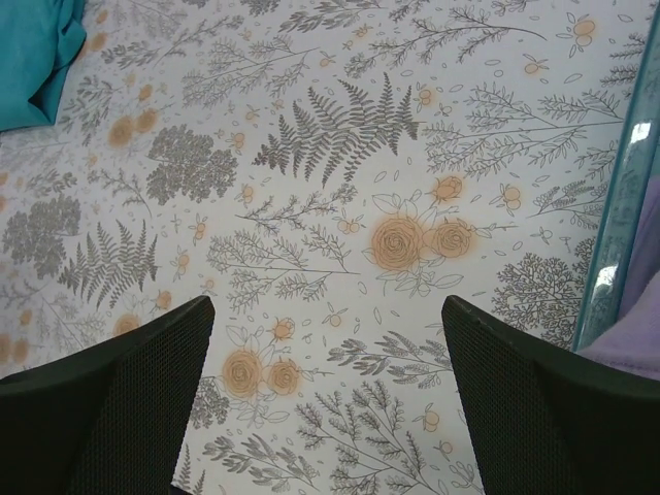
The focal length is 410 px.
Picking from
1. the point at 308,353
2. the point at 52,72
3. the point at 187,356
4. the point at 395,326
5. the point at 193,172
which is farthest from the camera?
the point at 52,72

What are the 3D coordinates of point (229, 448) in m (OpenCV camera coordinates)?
(-0.084, 0.164, 0.337)

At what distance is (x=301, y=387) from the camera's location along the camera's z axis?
321 mm

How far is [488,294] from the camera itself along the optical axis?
0.278 metres

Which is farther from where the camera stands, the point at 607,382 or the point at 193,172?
the point at 193,172

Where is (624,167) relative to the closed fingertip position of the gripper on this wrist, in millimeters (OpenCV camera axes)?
(139, -59, 38)

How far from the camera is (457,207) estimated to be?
298 mm

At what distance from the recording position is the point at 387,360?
11.73 inches

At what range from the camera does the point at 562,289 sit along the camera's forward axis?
260 mm

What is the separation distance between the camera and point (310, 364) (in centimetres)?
32.2

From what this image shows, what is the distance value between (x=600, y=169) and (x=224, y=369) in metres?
0.326

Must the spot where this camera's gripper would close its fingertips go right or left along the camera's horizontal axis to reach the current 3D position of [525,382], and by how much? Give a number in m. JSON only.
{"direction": "right", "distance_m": 0.043}

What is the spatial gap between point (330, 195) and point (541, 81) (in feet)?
0.586

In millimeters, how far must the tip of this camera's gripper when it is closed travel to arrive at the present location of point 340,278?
176

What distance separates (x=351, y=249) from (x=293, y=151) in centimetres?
11.1

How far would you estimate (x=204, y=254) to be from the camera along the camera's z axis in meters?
0.387

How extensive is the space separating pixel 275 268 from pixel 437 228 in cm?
14.0

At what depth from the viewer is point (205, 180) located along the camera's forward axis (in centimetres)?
40.4

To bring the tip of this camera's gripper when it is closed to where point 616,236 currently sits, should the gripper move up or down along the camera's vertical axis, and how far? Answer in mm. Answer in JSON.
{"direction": "up", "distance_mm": 26}

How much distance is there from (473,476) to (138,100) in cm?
50.3

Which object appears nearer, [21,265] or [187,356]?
[187,356]

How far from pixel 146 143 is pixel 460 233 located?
0.356 metres

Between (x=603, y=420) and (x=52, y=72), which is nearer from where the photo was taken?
(x=603, y=420)

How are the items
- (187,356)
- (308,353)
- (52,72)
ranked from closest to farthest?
(187,356) → (308,353) → (52,72)

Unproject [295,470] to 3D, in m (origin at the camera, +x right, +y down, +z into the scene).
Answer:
(-0.027, 0.168, 0.310)

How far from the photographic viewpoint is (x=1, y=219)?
0.544 m

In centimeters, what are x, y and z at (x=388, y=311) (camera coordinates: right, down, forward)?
(4.3, 4.5, 30.4)
